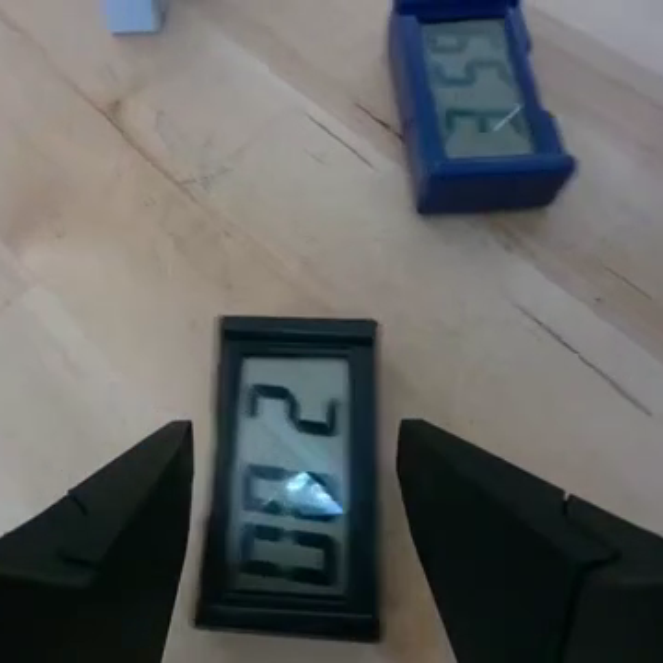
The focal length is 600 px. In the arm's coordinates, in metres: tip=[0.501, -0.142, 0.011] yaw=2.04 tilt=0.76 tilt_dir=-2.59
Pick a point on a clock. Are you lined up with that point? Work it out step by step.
Clock: at (291, 474)
Where the gripper would land if it went straight down: (300, 449)
Offset right in the image ≈ -0.002 m
Offset up in the image ≈ -0.004 m
Image right, in the arm's axes = (cos(yaw), sin(yaw)) = (cos(2.04), sin(2.04)) = (-0.452, 0.892)
Image up, in the arm's axes = (-sin(yaw), cos(yaw)) = (-0.892, -0.452)
Move = offset right * image right + offset up * image up = -0.002 * (-0.452, 0.892) + (-0.004) * (-0.892, -0.452) = (0.004, 0.000) m
New position = tip + move = (0.501, -0.142) + (0.004, 0.000) = (0.505, -0.142) m
Distance to move = sqrt(0.004^2 + 0.000^2) = 0.004 m
Lined up (within 0.02 m)? 0.004 < 0.02, so yes
